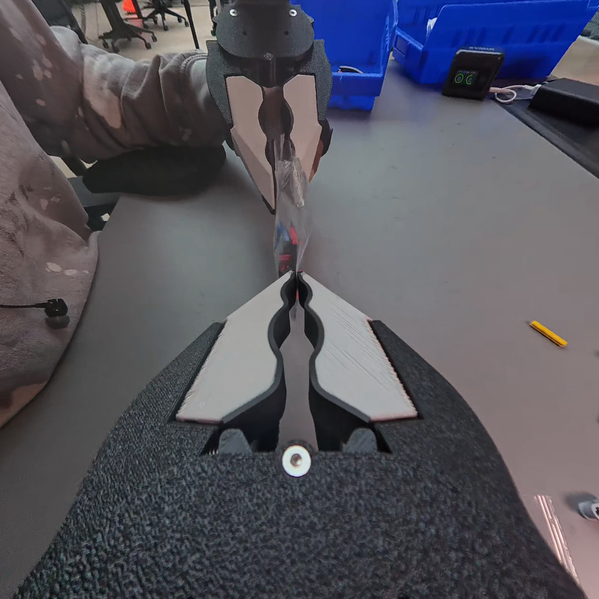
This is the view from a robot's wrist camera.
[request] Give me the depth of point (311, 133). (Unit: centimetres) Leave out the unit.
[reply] 18.1
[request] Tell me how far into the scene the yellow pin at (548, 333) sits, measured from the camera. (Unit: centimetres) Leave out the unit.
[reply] 18.7
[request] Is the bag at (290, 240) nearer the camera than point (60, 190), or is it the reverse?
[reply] bag at (290, 240)
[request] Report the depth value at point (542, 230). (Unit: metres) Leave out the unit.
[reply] 0.255
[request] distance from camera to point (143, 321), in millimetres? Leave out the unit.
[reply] 205
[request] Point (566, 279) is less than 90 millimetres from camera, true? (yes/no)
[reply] No.
